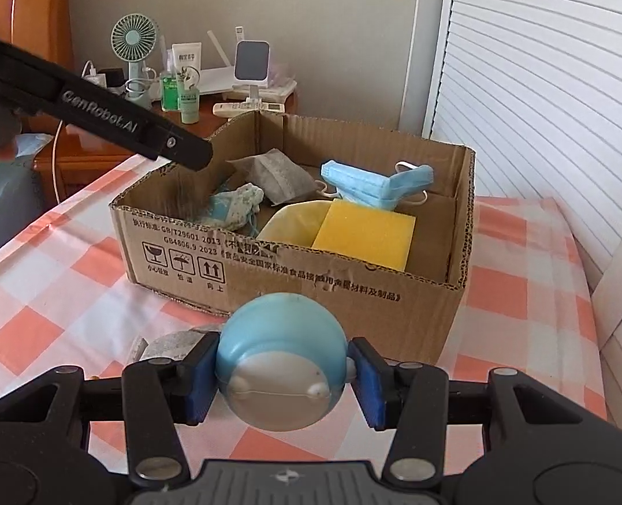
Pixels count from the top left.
**Question:** Can you tell me whether point column 434, row 68 or the soft toy near column 282, row 360 is closer to the camera?
**Answer:** the soft toy near column 282, row 360

**Question:** Can you tell me whether point column 193, row 124 or the pink-and-white checked cloth near column 30, row 288 is closer to the camera?
**Answer:** the pink-and-white checked cloth near column 30, row 288

**Question:** Can you tell me whether point column 458, row 351 or point column 94, row 204 is closer to the camera?
**Answer:** point column 458, row 351

**Question:** Can you tell me whether point column 301, row 363 or point column 352, row 399 is closer to the camera?
**Answer:** point column 301, row 363

**Question:** Estimate how far from the lens point column 196, row 403 is. I need it in centimeters.
**Answer:** 9.7 centimeters

**Question:** need distance point column 301, row 363 to the pink-and-white checked cloth near column 30, row 288
I need it in centimeters.
**Answer:** 32.3 centimeters

